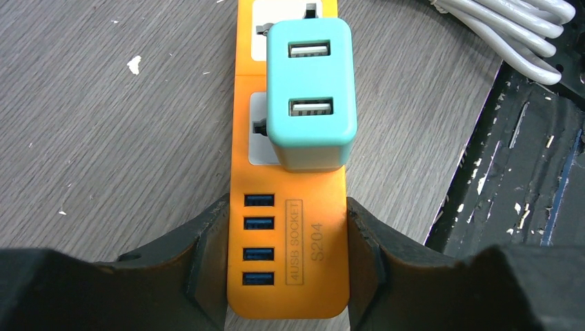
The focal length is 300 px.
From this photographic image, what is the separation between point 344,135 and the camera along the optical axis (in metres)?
0.08

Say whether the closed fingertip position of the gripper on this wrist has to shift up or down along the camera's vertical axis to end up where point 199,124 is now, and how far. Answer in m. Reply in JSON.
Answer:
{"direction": "up", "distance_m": 0.041}

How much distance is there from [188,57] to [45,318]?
0.498ft

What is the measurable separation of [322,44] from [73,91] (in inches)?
5.30

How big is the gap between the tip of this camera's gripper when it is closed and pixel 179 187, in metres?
0.06

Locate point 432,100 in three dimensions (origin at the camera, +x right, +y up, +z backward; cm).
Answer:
(9.0, 4.3, -19.0)

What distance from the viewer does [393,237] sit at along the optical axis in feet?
0.30

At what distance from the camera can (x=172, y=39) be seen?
16.5cm

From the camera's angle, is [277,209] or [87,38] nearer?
[277,209]

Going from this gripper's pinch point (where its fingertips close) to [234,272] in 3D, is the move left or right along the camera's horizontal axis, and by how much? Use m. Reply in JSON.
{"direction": "left", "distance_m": 0.020}

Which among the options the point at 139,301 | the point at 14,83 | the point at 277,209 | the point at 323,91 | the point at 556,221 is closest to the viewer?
the point at 139,301

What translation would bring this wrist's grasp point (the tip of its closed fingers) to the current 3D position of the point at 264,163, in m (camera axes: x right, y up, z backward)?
(-0.009, 0.019, 0.023)

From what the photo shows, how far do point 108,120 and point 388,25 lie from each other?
17.6 centimetres

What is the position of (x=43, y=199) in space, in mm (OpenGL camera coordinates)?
(-118, -15, -139)

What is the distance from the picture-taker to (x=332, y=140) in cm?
8.4

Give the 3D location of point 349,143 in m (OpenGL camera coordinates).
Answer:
(0.017, 0.007, -0.087)

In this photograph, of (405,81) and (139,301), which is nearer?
(139,301)

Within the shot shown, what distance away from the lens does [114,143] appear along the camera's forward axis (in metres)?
0.15

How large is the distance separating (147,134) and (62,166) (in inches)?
1.65

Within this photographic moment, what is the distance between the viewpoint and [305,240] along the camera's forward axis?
11.9cm

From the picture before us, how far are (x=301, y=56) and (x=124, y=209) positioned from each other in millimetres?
114

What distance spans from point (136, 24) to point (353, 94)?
141 millimetres

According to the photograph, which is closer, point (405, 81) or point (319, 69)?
point (319, 69)

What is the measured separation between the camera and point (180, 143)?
0.16 meters

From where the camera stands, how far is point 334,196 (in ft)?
0.40

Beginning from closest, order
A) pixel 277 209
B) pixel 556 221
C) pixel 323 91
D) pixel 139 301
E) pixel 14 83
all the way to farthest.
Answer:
pixel 139 301 → pixel 323 91 → pixel 277 209 → pixel 14 83 → pixel 556 221

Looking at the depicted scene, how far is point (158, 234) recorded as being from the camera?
0.15 meters
